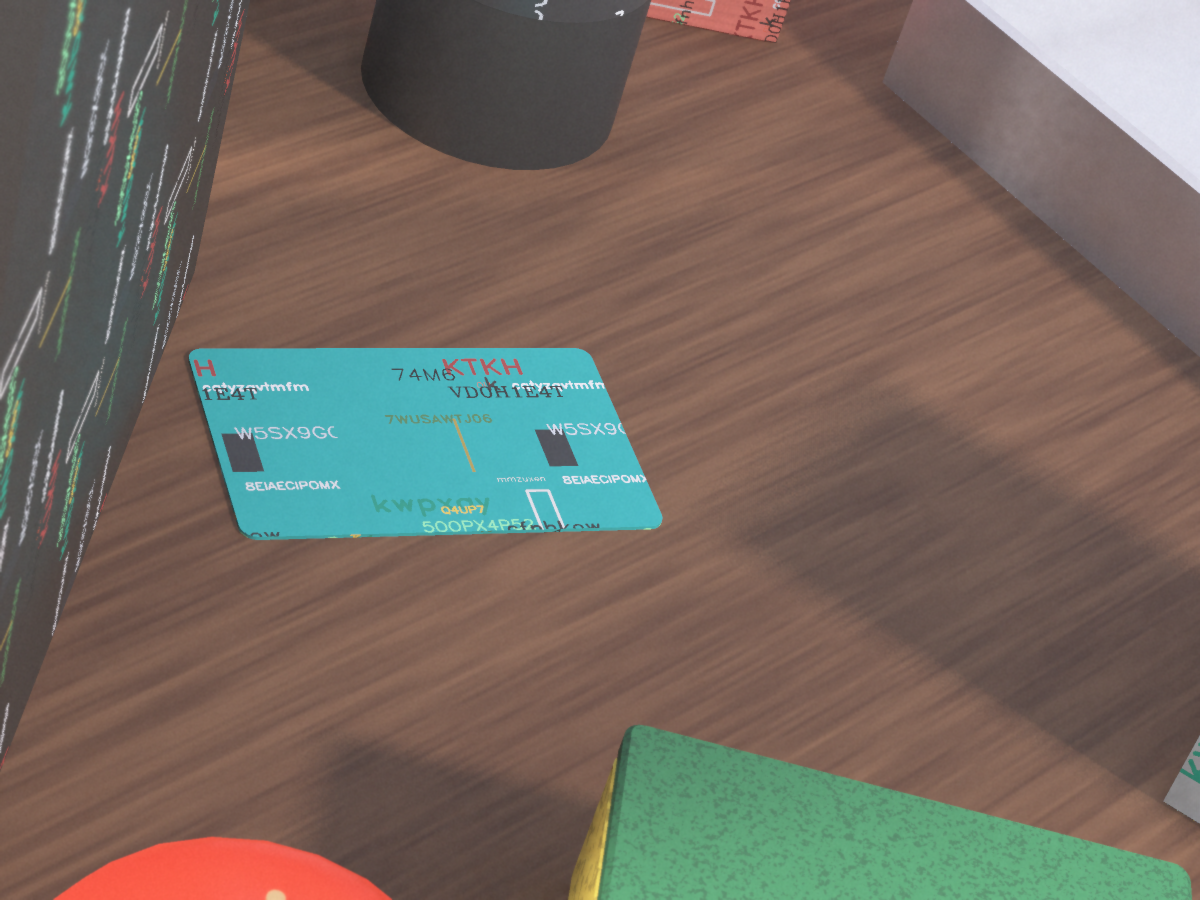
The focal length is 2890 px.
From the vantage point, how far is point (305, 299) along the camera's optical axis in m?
0.596

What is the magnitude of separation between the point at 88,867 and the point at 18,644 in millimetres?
41

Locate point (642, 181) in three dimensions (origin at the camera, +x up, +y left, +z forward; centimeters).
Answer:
(6.1, -1.0, 65.9)

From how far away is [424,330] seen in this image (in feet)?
1.963

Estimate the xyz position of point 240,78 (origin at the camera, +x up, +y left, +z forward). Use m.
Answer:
(0.083, 0.081, 0.650)

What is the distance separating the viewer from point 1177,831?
542 mm

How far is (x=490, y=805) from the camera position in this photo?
0.503m

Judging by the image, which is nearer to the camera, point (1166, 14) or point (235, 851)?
point (235, 851)

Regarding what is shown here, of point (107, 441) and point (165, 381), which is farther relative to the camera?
point (165, 381)

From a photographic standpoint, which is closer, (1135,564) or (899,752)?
(899,752)

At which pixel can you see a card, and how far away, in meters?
(418, 442), 0.570 meters

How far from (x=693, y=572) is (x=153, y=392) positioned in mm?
111

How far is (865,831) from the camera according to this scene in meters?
0.466

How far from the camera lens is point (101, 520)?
532mm

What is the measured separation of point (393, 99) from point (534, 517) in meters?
0.131

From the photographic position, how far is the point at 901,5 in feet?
2.461

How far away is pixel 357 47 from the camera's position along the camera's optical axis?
26.43 inches

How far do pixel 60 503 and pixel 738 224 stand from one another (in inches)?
9.29
